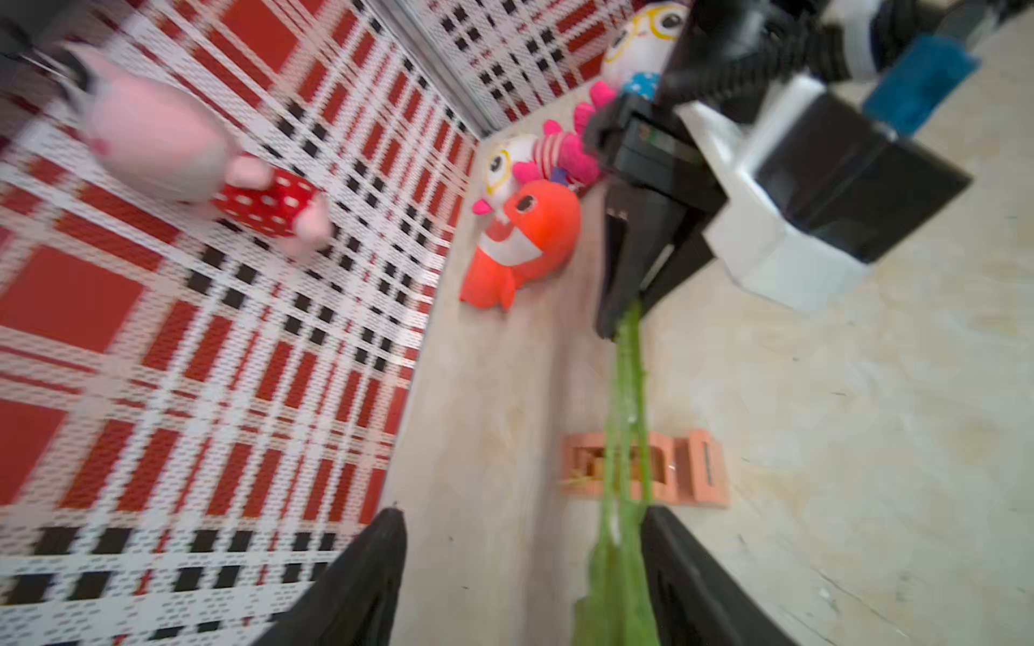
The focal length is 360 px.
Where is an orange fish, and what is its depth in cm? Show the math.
Pixel: (525, 245)
Opposite edges: (487, 228), (556, 268)
Span in pixels = √((556 − 487)² + (268 − 228)²) = 80 px
True span ≈ 9.1 cm
Depth = focal length × true span ÷ span in pixels = 360 × 9.1 ÷ 80 = 41.0 cm
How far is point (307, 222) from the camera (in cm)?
37.7
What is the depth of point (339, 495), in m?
0.485
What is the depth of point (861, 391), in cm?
25.0
